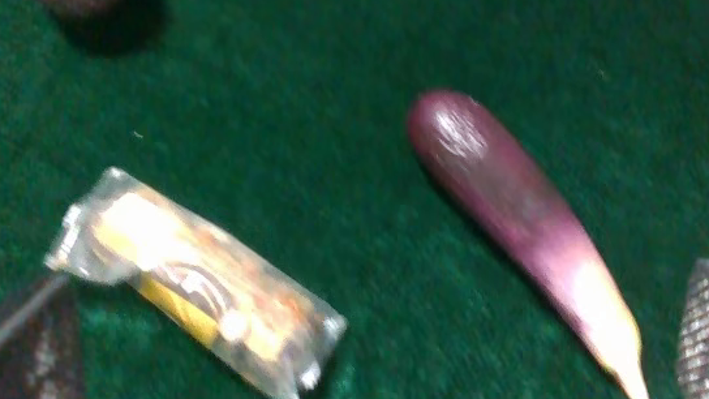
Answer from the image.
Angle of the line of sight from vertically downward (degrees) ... 19
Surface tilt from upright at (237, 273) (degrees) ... 65
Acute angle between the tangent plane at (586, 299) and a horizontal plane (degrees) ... 27
